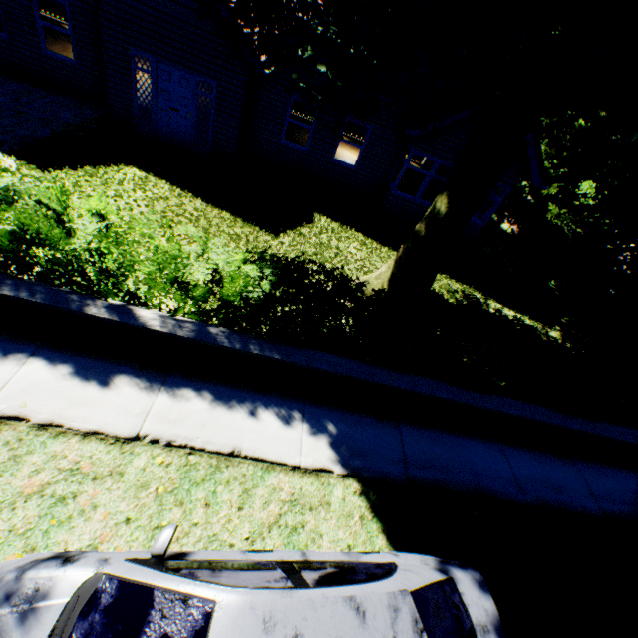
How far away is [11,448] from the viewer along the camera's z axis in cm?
369

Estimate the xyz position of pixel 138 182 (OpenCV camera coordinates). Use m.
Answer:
(-4.87, -3.66, 8.58)

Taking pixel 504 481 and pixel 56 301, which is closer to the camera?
pixel 56 301

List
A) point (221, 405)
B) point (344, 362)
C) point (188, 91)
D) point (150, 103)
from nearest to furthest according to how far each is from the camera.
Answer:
point (221, 405)
point (344, 362)
point (188, 91)
point (150, 103)

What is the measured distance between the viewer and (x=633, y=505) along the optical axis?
20.4 feet

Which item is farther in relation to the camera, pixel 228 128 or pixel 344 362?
pixel 228 128

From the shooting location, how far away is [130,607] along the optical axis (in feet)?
7.48

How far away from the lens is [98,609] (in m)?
2.30

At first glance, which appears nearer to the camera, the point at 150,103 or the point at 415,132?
the point at 415,132

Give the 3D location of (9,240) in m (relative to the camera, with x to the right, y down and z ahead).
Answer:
(-3.96, -1.00, 4.08)

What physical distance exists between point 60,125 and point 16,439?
10032mm

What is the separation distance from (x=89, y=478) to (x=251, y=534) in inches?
79.7

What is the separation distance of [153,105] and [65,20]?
1428 centimetres

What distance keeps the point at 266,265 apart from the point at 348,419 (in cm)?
291

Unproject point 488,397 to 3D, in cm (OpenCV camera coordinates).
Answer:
(314, 145, 590)

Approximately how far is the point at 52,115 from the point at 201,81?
36.9 ft

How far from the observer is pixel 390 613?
248cm

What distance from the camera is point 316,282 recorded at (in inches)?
199

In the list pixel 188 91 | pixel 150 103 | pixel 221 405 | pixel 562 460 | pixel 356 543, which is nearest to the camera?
pixel 356 543

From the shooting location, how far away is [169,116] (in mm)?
10617

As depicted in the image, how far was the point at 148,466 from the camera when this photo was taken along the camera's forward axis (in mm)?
4012

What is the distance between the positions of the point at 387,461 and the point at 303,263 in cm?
348

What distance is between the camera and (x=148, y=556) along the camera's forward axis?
2676 mm
